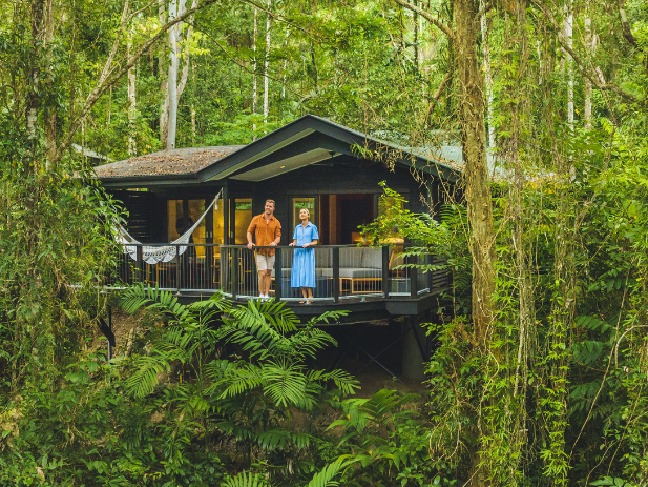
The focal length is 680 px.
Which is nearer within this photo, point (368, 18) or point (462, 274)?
point (462, 274)

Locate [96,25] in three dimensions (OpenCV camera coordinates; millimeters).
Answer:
(-3465, -3284, 10191)

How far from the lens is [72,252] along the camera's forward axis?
812 centimetres

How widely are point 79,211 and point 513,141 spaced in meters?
5.02

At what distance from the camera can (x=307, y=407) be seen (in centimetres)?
809

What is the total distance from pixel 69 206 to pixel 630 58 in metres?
7.62

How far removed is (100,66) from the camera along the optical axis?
11.2 meters

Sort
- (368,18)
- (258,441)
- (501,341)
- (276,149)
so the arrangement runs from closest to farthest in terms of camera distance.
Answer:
1. (501,341)
2. (258,441)
3. (368,18)
4. (276,149)

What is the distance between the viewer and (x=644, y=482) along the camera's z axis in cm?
537

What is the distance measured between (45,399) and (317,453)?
10.9 ft

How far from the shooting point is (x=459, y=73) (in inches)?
285

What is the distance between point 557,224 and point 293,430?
13.0 feet

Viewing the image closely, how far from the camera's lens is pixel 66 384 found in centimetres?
784

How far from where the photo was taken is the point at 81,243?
8.18m

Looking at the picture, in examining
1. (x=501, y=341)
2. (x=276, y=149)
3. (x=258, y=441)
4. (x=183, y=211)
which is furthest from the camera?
(x=183, y=211)

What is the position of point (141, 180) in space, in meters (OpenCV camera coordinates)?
(-4.15, -1.42, 15.18)

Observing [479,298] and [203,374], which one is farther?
[203,374]

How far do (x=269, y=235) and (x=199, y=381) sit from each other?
10.9 ft

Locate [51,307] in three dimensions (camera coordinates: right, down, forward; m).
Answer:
(-3.27, 0.77, 7.91)

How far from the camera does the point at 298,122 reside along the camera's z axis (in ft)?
40.3

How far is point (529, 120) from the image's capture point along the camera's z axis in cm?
689

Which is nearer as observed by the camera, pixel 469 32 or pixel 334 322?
pixel 469 32

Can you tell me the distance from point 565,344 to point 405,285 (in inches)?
160
